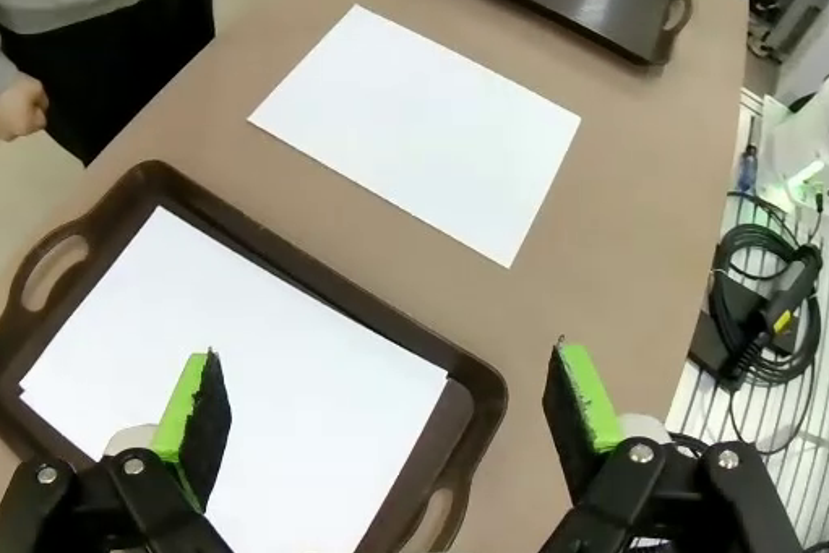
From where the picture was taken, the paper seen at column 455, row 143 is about 59 centimeters away.
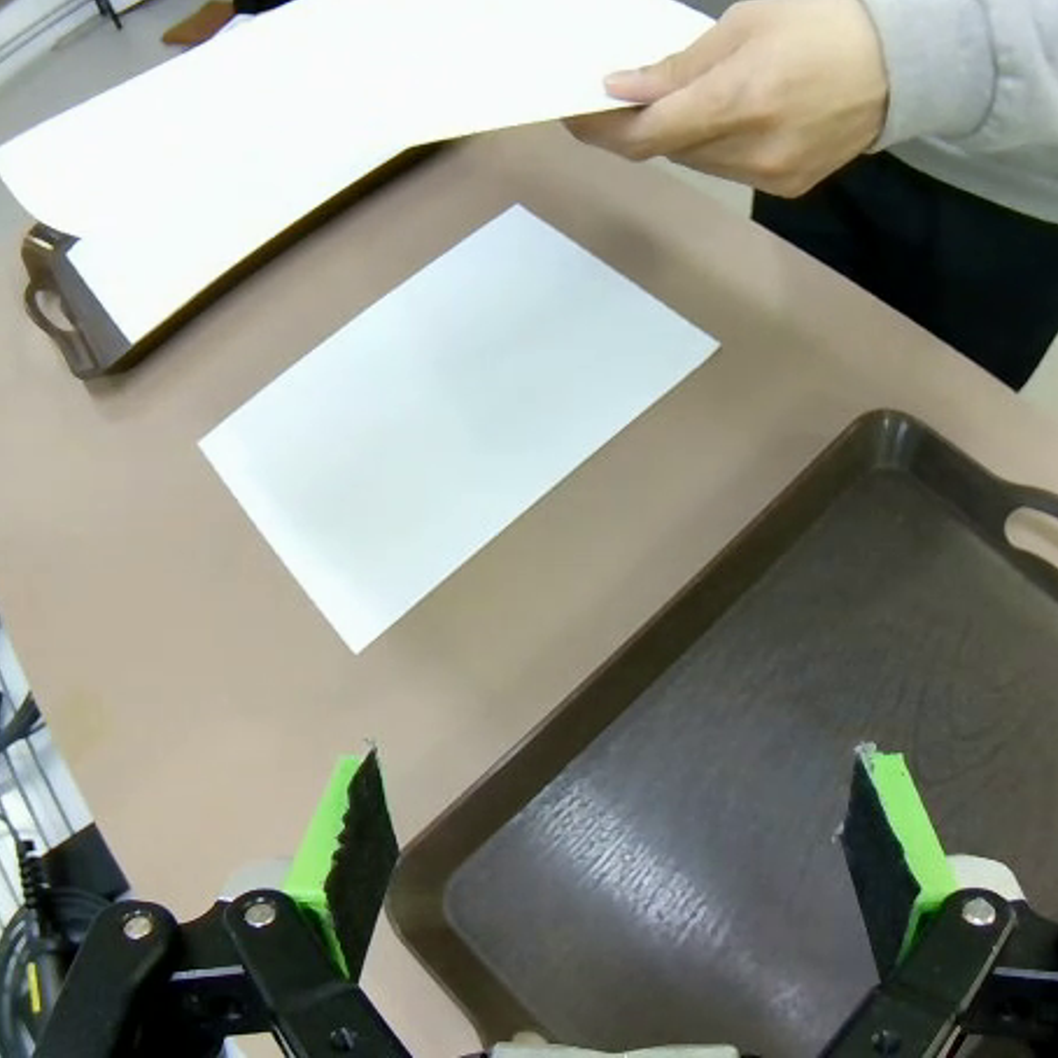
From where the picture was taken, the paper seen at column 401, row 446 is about 48 centimeters away.
